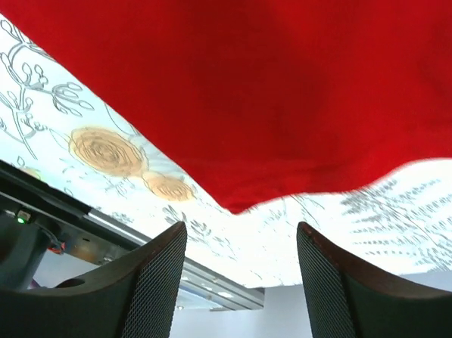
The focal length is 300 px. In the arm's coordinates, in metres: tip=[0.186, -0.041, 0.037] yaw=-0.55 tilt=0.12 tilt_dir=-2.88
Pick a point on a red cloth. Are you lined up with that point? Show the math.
Red cloth: at (273, 98)
Going straight down, the gripper lands at: (243, 184)
Gap right in the picture: about 0.011 m
Gap up in the picture: about 0.058 m
Picture right, in the arm's axes = (cos(yaw), sin(yaw)) = (cos(-0.55), sin(-0.55)) = (0.853, -0.523)
Picture up, in the arm's axes = (-sin(yaw), cos(yaw)) = (0.523, 0.853)
Move = gap right * picture right + gap up * picture up = 0.011 * (0.853, -0.523) + 0.058 * (0.523, 0.853) = (0.040, 0.044) m
Goal = tip + move = (0.186, -0.041) + (0.040, 0.044) = (0.226, 0.003) m
Distance to move = sqrt(0.040^2 + 0.044^2) = 0.059 m
Lined up (within 0.02 m)? 0.059 >= 0.02, so no
